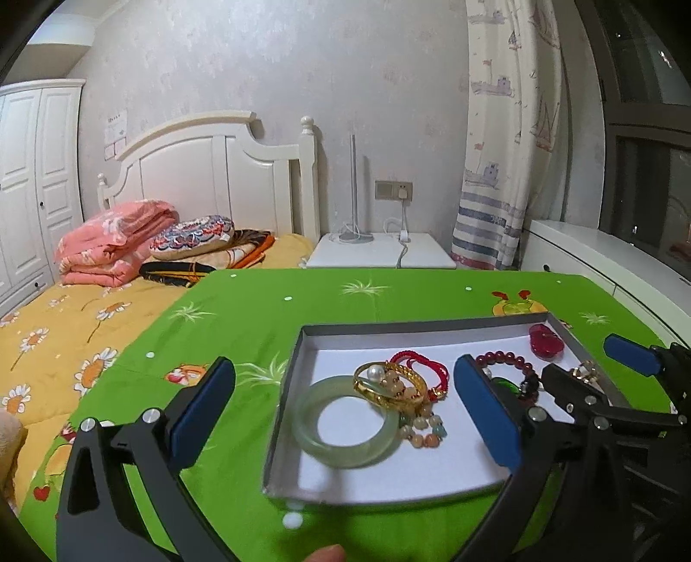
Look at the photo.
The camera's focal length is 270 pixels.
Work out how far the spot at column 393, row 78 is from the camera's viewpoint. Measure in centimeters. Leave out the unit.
91.4
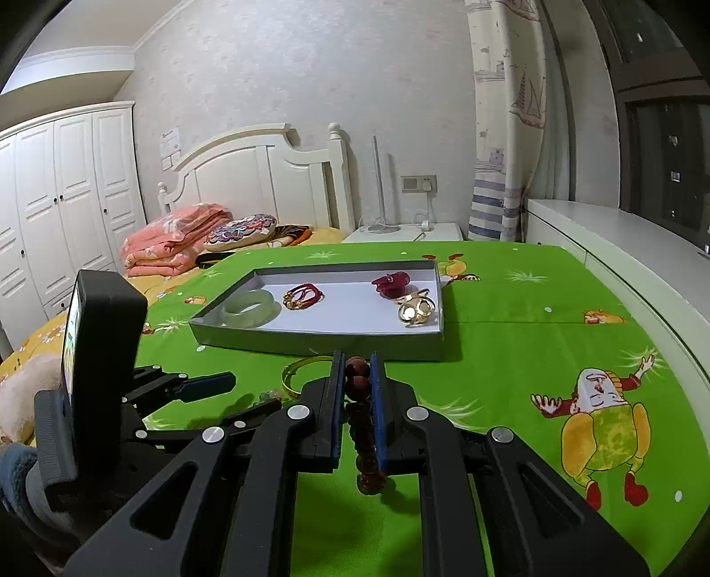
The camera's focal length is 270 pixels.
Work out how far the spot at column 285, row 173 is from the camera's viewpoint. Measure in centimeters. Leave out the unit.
134.0
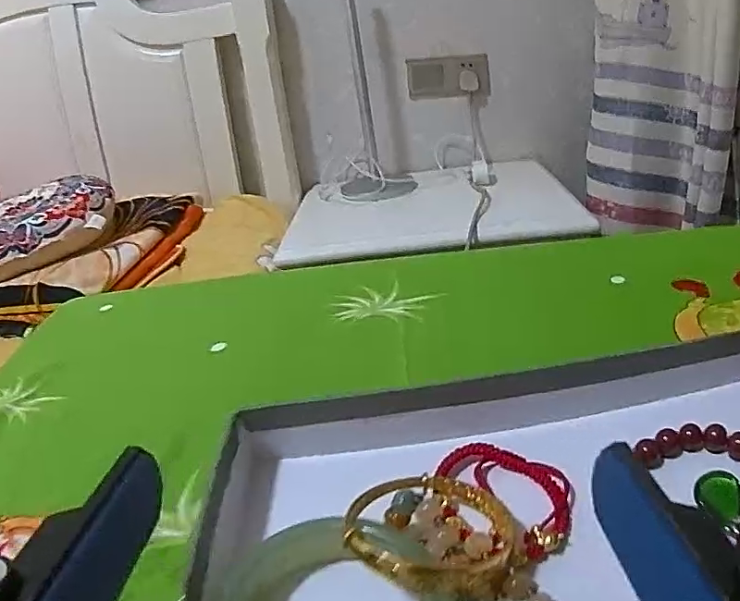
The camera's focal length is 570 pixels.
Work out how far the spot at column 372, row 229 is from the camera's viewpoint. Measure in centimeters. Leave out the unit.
93.5
